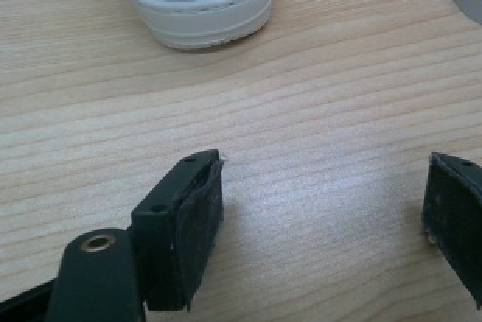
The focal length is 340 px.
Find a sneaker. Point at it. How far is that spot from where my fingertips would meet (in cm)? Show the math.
Where the fingertips would meet: at (321, 178), depth ≈ 11.4 cm
Sneaker: at (204, 7), depth ≈ 12.4 cm
Forward = object depth − fingertip depth = 12.4 − 11.4 = 1.0 cm
Right of the fingertips ≈ -4.2 cm
Down from the fingertips ≈ -6.2 cm
Straight-line distance = √(forward² + right² + down²) = √(1.0² + (-4.2)² + (-6.2)²) = 7.6 cm
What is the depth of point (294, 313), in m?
0.093
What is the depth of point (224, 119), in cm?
12.6
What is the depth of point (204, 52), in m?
0.143
